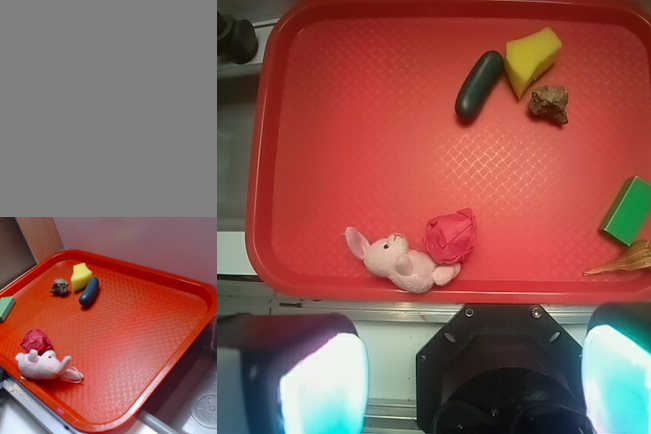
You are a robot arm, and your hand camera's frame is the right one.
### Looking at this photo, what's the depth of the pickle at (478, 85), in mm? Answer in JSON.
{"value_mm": 274}

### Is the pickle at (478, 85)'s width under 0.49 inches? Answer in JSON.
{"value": false}

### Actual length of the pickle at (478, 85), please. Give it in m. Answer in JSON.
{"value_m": 0.074}

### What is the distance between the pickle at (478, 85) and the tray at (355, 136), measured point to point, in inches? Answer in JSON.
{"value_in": 5.0}

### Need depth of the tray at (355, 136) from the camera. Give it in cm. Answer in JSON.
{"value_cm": 28.9}

